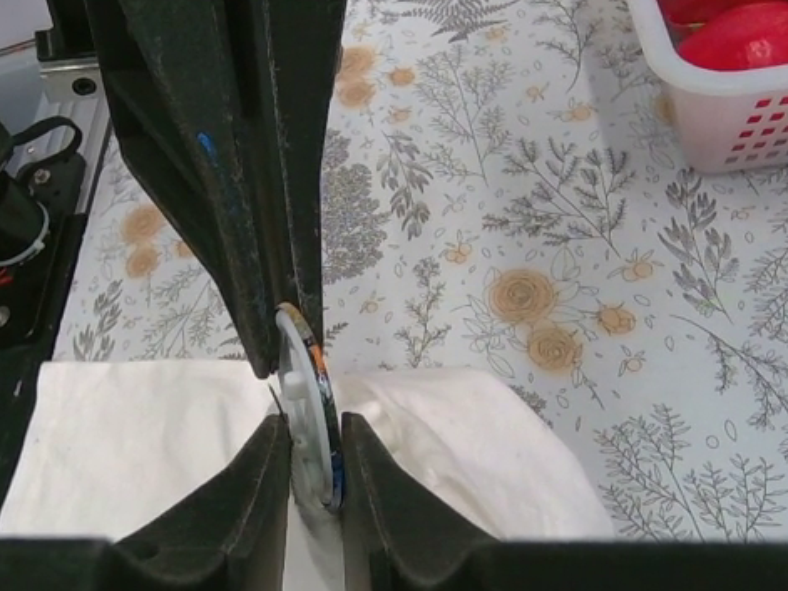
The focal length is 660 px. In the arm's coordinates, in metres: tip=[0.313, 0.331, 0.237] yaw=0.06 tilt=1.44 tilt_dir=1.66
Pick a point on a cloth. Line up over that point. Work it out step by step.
Cloth: pixel (126, 437)
Spot straight below the gripper: (315, 428)
Error right in the image ≈ -0.189 m
Error up in the image ≈ 0.114 m
Image right, in the arm's axes = (cos(yaw), sin(yaw)) = (cos(0.06), sin(0.06)) = (0.998, 0.060)
Image up, in the arm's axes = (-sin(yaw), cos(yaw)) = (-0.060, 0.998)
Move = error right × image right + error up × image up = -0.189 × (0.998, 0.060) + 0.114 × (-0.060, 0.998) = (-0.195, 0.102) m
New position = tip + move = (0.313, 0.331) + (-0.195, 0.102) = (0.118, 0.433) m
Distance to move = √((-0.195)² + 0.102²) = 0.220 m
Lined up to begin with (within 0.02 m)? 0.220 ≥ 0.02, so no
